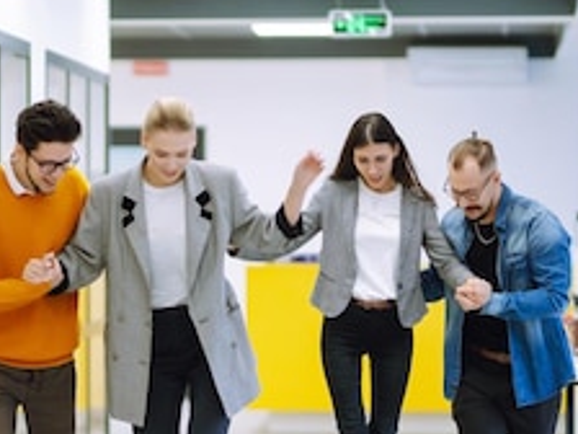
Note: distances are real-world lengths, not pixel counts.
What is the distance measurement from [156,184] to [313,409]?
27.5ft

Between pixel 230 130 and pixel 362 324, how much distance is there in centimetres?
1299

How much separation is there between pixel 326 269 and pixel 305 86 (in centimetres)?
1294

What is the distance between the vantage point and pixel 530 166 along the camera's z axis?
1965 cm

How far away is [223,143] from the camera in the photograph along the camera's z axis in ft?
65.6

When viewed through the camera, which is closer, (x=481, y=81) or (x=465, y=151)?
(x=465, y=151)

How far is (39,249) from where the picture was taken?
6.49 metres

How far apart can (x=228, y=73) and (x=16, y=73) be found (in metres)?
10.3

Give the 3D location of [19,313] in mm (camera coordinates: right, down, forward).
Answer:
(-827, 296, 6515)

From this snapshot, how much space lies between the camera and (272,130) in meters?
20.0

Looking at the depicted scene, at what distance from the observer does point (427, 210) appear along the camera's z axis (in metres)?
7.15

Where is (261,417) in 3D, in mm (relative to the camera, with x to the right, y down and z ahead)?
(-202, 1509, 16103)

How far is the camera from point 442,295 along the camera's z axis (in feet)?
24.1

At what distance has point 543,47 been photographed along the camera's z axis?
772 inches

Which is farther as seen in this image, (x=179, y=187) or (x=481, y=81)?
(x=481, y=81)

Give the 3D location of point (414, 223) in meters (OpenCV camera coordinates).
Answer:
(0.41, 0.02, 7.11)

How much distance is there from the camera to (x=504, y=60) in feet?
63.8

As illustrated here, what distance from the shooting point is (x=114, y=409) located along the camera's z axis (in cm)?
644

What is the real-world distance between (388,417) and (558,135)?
12.7 meters

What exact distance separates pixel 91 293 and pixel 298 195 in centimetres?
532
